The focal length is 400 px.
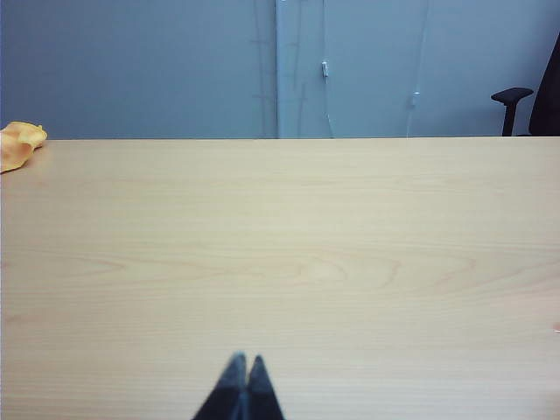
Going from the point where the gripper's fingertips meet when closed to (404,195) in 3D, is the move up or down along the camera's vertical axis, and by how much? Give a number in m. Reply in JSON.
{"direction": "up", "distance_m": 0.058}

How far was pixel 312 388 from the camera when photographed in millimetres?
264

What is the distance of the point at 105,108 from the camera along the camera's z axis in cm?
173.0

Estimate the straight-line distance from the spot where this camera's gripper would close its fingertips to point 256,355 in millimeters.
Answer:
204

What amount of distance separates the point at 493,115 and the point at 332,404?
5.963 ft

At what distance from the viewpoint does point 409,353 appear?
0.288 m

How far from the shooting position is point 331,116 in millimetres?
1770

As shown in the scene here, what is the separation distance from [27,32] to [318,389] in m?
1.889

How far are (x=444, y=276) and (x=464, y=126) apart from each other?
1610 mm

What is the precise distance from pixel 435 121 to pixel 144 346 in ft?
5.672

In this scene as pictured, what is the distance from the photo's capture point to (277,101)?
1.741m

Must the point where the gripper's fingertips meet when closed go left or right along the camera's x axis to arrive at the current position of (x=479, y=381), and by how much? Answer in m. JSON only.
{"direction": "right", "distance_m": 0.138}

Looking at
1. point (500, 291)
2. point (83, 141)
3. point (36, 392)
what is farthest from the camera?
point (83, 141)

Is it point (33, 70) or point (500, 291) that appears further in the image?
point (33, 70)

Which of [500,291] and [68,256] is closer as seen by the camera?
[500,291]

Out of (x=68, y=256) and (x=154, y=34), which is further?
(x=154, y=34)

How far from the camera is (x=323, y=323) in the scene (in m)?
0.315

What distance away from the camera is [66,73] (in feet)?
5.456

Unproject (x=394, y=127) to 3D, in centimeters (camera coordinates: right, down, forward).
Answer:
(47.9, -37.6, 178.5)

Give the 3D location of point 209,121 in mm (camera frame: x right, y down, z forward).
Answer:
(-348, -402, 1775)

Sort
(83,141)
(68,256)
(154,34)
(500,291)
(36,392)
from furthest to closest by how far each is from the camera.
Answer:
(154,34) → (83,141) → (68,256) → (500,291) → (36,392)

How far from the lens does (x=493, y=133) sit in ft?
5.867

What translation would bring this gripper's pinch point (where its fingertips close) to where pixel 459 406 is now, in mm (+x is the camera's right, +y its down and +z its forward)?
(118, 85, 157)

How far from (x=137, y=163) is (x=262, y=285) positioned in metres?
0.352

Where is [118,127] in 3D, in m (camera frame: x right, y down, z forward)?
(-0.751, -0.373, 1.774)

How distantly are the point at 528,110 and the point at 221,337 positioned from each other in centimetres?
182.7

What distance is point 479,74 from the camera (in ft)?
5.498
